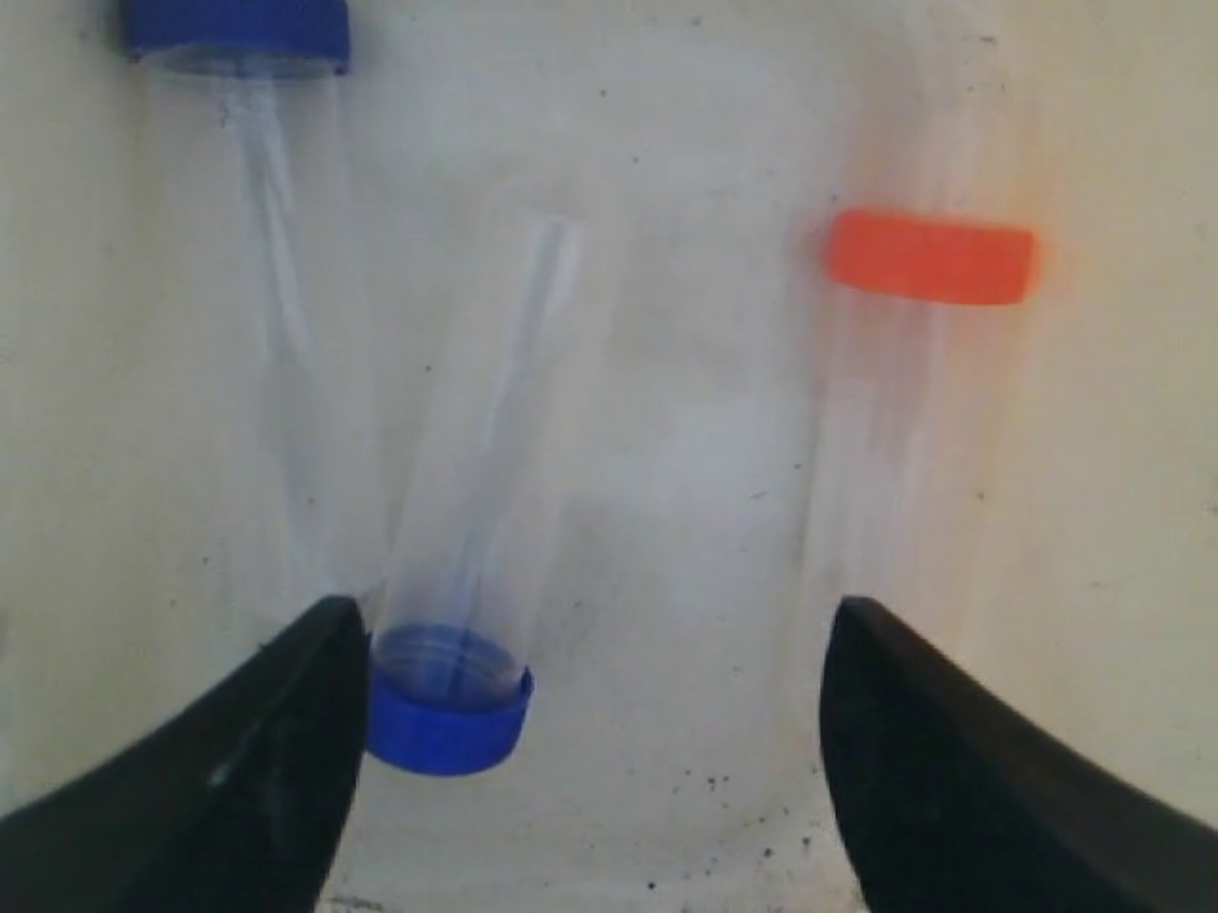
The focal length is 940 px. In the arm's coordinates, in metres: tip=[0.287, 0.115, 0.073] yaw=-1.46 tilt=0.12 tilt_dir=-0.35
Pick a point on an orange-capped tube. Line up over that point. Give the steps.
Orange-capped tube: at (931, 255)
Going straight down, the gripper lands at: (578, 482)
Error right in the picture ≈ 0.060 m
Error up in the picture ≈ 0.049 m
Picture right, in the arm's axes = (cos(yaw), sin(yaw)) = (cos(-1.46), sin(-1.46)) = (0.111, -0.994)
Picture up, in the arm's axes = (-sin(yaw), cos(yaw)) = (0.994, 0.111)
Move = error right × picture right + error up × picture up = 0.060 × (0.111, -0.994) + 0.049 × (0.994, 0.111) = (0.055, -0.054) m
Goal = tip + move = (0.287, 0.115) + (0.055, -0.054) = (0.342, 0.061) m
Distance to move = √(0.055² + (-0.054)²) = 0.077 m
Lined up before the move (within 0.02 m)? 0.077 ≥ 0.02, so no
